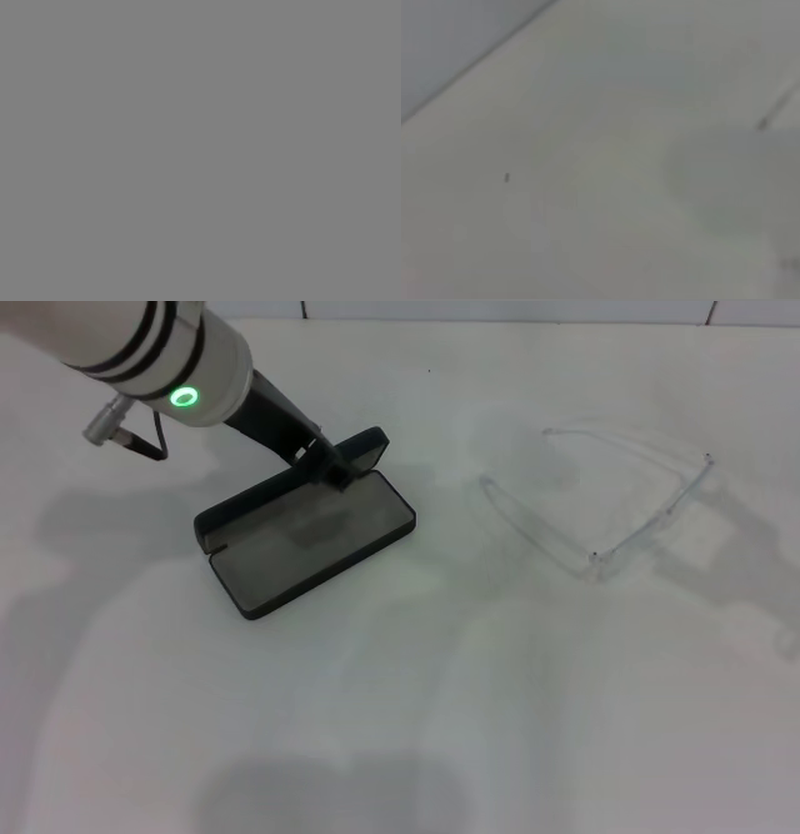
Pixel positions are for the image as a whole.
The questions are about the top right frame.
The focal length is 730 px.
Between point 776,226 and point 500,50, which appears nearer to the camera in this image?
point 776,226

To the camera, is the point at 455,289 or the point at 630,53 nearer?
the point at 455,289

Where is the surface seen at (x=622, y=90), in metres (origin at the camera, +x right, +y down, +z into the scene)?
(0.011, -0.030, 0.376)

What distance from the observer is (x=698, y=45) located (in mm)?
388

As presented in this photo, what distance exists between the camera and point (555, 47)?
397 mm

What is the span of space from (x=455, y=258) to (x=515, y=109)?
86 mm

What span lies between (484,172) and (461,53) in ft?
0.250

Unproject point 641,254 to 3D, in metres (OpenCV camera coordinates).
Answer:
(0.018, 0.047, 0.323)

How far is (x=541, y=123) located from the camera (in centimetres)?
36.8

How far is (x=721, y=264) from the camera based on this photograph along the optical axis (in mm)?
317

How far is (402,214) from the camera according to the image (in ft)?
1.132

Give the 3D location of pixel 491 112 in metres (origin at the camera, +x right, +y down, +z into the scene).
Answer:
(-0.055, -0.019, 0.375)

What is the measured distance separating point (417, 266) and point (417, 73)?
107 mm

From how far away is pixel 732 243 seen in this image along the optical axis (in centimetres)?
32.2

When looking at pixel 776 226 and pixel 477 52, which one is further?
pixel 477 52

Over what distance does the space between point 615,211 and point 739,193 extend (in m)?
0.058

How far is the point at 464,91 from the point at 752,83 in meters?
0.148

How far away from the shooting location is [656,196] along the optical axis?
0.339m

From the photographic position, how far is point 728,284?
312 mm

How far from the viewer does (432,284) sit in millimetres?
323

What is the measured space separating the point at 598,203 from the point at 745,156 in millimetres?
73
